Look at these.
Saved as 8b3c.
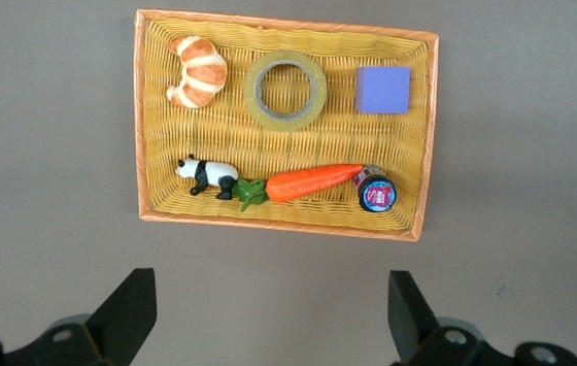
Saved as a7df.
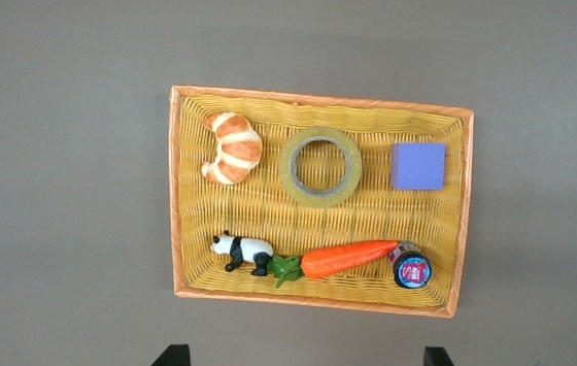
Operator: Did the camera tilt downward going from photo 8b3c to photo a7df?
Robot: no
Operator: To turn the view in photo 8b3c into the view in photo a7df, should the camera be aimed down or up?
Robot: up
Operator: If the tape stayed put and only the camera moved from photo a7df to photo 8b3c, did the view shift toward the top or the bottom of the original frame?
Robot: the bottom
